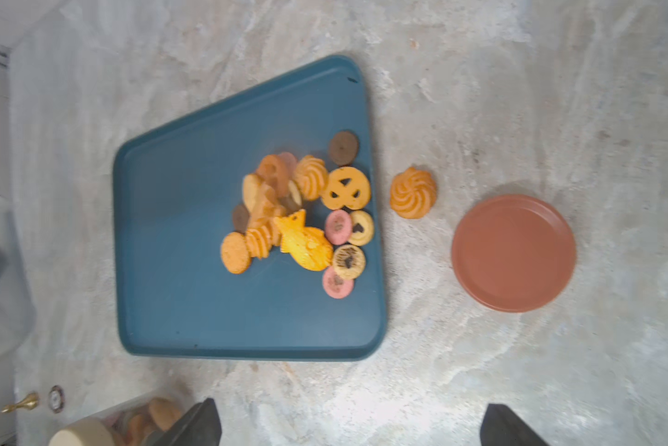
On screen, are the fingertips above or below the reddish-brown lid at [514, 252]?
below
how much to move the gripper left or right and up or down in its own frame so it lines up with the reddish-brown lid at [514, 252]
right: 12.0 cm, down: 2.1 cm
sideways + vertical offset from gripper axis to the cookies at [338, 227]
left: 1.2 cm, down: 3.2 cm
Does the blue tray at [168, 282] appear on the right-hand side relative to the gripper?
no
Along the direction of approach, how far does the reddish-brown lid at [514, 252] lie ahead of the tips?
approximately 13.8 cm
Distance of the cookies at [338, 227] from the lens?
approximately 29.0 cm
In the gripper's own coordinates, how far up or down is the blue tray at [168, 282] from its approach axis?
down: 13.3 cm
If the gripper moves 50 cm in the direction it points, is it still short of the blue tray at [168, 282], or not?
no
